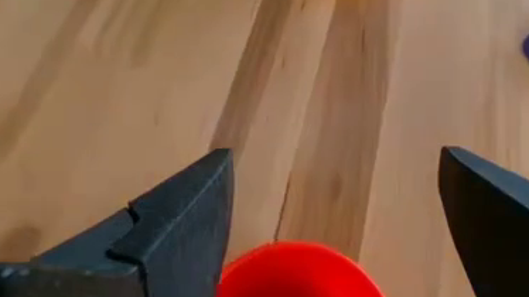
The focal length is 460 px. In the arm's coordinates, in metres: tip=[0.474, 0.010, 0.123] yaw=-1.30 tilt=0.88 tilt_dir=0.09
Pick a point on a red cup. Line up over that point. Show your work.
Red cup: pixel (297, 293)
Going straight down, the gripper lands at: (273, 240)
Error right in the image ≈ 0.013 m
Error up in the image ≈ -0.019 m
Image right, in the arm's axes = (cos(yaw), sin(yaw)) = (cos(-1.30), sin(-1.30)) = (0.267, -0.964)
Image up, in the arm's axes = (-sin(yaw), cos(yaw)) = (0.964, 0.267)
Move = error right · image right + error up · image up = 0.013 · (0.267, -0.964) + (-0.019) · (0.964, 0.267) = (-0.015, -0.018) m
Target = tip + move = (0.474, 0.010) + (-0.015, -0.018) = (0.459, -0.008) m
Length of the move = √((-0.015)² + (-0.018)²) = 0.023 m
Lined up to begin with (within 0.02 m)? 0.023 ≥ 0.02, so no
